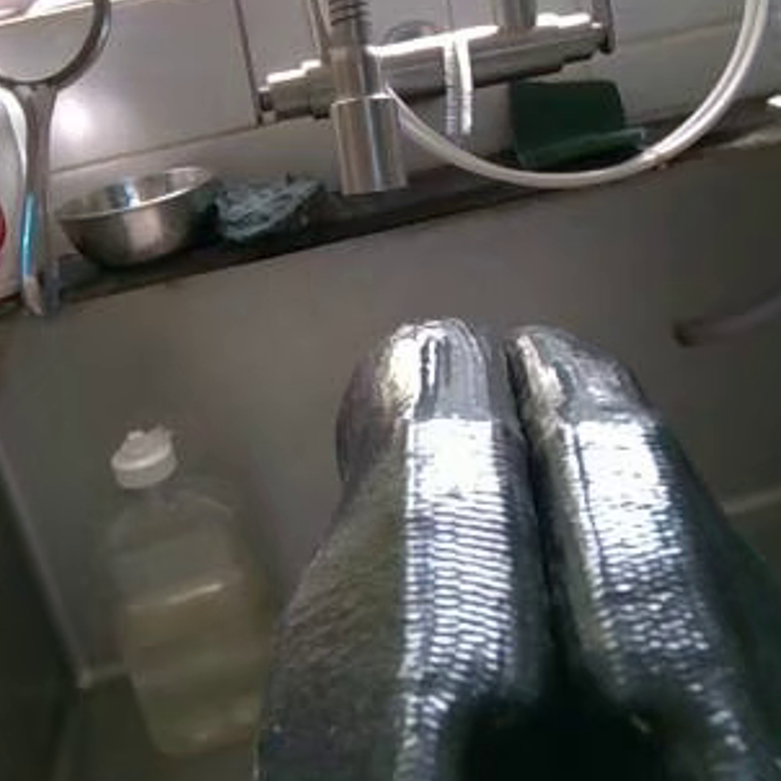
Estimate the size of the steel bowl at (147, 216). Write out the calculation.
Actual span ≈ 7.6 cm
Edge pixels: (67, 237), (213, 200)
Span in pixels = √((213 - 67)² + (237 - 200)²) = 151 px
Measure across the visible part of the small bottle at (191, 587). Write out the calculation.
Actual span ≈ 7.2 cm
Edge pixels: (116, 602), (258, 574)
Span in pixels = √((258 - 116)² + (602 - 574)²) = 145 px
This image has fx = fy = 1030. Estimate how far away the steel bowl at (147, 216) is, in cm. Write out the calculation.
Depth = focal length · actual span / span in pixels = 1030 · 7.6 / 151 = 51.8 cm
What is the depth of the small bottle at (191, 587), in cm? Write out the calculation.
Depth = focal length · actual span / span in pixels = 1030 · 7.2 / 145 = 51.1 cm
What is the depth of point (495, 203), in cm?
53.4
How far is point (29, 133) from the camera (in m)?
0.522
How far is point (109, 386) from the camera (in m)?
0.543
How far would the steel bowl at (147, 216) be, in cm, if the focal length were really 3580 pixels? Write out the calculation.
Depth = focal length · actual span / span in pixels = 3580 · 7.6 / 151 = 180.2 cm
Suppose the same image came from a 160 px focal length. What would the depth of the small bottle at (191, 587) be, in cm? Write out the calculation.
Depth = focal length · actual span / span in pixels = 160 · 7.2 / 145 = 7.9 cm
